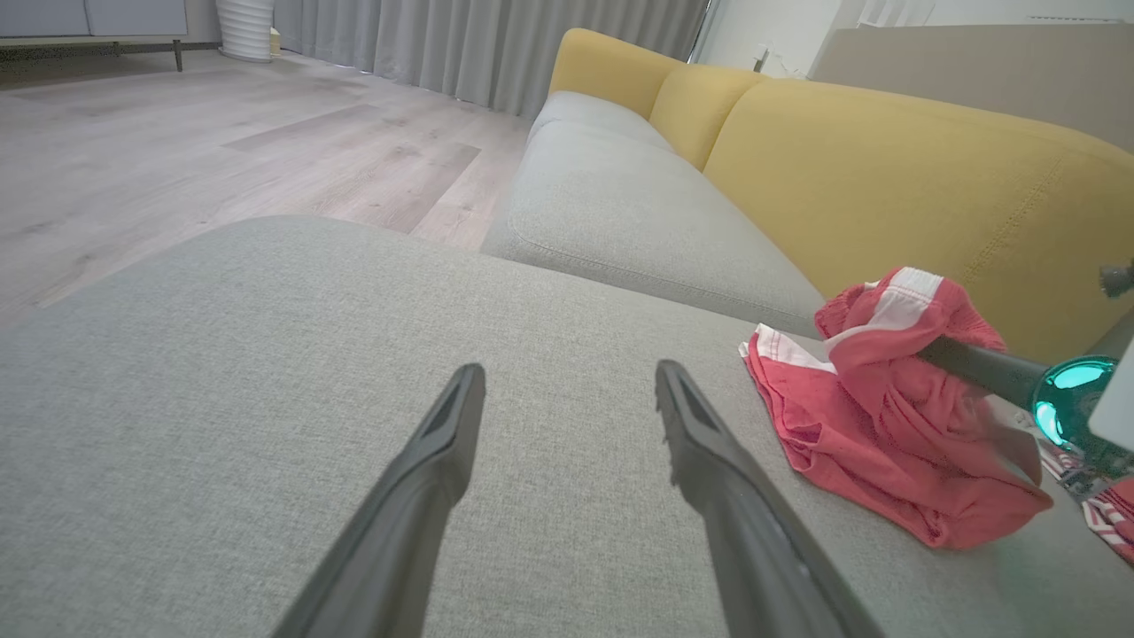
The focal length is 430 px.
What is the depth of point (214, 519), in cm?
16.5
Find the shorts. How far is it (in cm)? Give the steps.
Location: (886, 443)
Edges: (846, 288), (958, 549)
Span in the image = sqrt((958 - 846)^2 + (549 - 288)^2) = 284 px
Real span: about 16.6 cm
Distance = focal length * real span / span in the image = 430 * 16.6 / 284 = 25.1 cm
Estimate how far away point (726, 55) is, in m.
2.49
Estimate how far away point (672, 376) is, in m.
0.10
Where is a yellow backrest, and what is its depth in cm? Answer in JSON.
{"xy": [886, 177], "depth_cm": 70.9}
